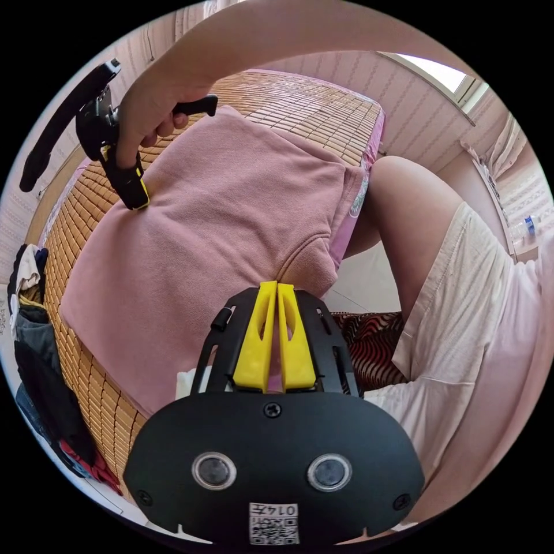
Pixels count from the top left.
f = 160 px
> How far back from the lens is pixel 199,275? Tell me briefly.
In camera coordinates, pixel 199,275 has a depth of 165 mm.
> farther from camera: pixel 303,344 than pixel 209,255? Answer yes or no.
No.
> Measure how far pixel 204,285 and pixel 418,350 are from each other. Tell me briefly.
The real-world distance between pixel 204,285 and pixel 418,350 is approximately 302 mm.
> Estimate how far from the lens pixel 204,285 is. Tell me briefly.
Pixel 204,285 is at a depth of 164 mm.
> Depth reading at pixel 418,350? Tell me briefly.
Pixel 418,350 sits 174 mm from the camera.
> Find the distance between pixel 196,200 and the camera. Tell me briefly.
The depth of pixel 196,200 is 176 mm.
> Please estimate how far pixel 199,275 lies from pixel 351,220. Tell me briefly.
Going straight from pixel 199,275 to pixel 351,220 covers 228 mm.
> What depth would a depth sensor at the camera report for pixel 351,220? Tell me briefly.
In this image, the depth of pixel 351,220 is roughly 227 mm.
